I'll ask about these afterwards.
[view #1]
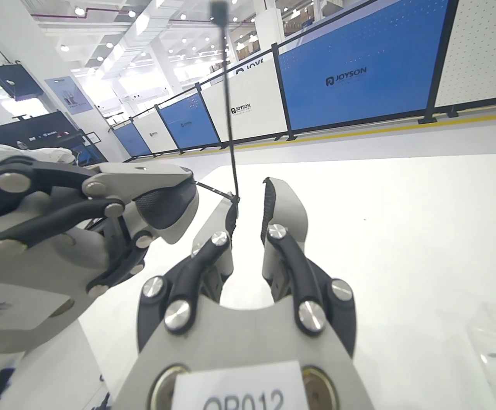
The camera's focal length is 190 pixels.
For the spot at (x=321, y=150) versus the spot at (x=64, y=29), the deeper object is the spot at (x=64, y=29).
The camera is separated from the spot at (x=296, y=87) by 2.15m.
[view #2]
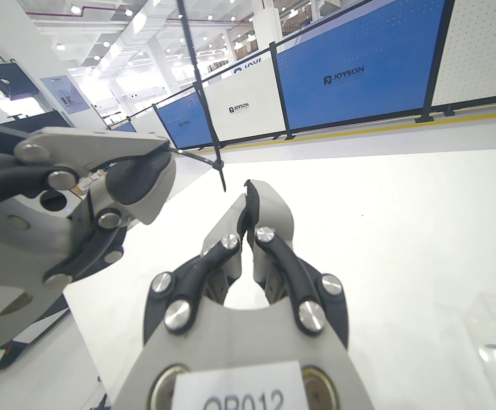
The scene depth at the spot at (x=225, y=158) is 2.63m.
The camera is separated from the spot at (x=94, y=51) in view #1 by 4.52m.
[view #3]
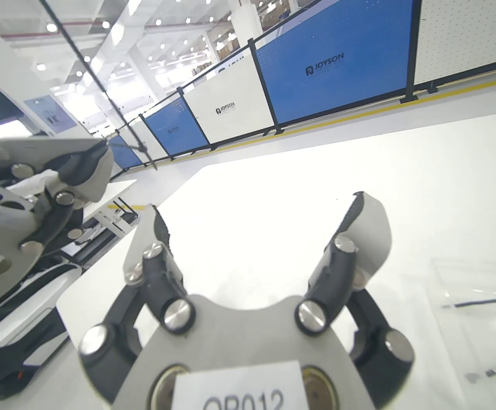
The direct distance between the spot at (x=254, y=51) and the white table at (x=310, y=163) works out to 2.28m.
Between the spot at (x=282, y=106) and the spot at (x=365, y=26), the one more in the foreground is the spot at (x=365, y=26).
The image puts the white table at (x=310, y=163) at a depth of 0.42m.
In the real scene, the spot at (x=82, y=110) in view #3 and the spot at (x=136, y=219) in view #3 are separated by 4.44m, point to point.
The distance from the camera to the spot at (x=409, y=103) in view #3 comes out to 1.57m.
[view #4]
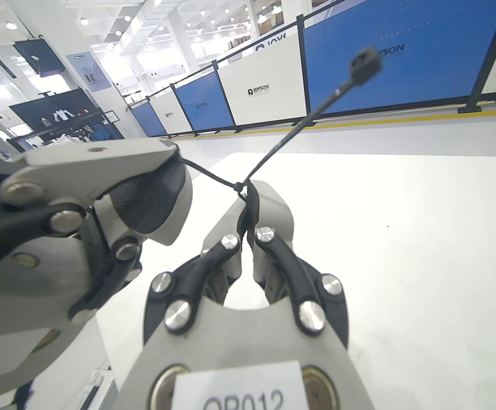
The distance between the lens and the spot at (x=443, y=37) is 1.33m.
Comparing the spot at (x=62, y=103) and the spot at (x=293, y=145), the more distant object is the spot at (x=62, y=103).
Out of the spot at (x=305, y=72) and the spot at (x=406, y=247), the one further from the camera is the spot at (x=305, y=72).
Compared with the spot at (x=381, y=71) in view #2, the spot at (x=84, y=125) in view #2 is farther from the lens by 2.42m.
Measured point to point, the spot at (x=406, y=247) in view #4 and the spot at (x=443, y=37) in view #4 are 2.13m apart.
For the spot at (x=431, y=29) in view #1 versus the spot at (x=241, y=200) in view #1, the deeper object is the spot at (x=431, y=29) in view #1.
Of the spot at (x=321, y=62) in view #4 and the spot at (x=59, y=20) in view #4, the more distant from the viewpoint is the spot at (x=59, y=20) in view #4.
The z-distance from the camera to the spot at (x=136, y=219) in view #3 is 2.18m.
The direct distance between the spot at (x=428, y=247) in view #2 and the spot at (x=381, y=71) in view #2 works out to 2.16m.
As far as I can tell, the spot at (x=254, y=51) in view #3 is 2.04m from the camera.
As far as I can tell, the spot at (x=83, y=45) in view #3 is 4.41m from the camera.
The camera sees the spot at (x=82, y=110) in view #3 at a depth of 4.43m.
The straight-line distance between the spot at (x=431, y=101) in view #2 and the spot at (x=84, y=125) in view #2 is 6.19m.
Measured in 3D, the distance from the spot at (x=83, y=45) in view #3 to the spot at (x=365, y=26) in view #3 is 6.52m.
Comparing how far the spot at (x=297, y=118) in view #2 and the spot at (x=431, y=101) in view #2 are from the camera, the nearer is the spot at (x=431, y=101) in view #2.
